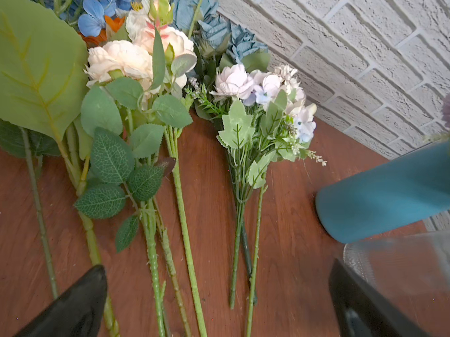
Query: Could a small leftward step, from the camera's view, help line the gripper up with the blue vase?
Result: no
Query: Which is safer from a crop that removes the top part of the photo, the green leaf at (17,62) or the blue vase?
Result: the blue vase
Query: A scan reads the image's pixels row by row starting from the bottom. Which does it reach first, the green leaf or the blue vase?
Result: the blue vase
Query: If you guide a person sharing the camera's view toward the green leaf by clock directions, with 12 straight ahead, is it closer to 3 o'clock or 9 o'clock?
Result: 9 o'clock
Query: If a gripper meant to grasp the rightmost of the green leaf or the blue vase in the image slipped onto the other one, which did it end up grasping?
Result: the green leaf
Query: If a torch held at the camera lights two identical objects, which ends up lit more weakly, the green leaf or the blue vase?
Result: the blue vase
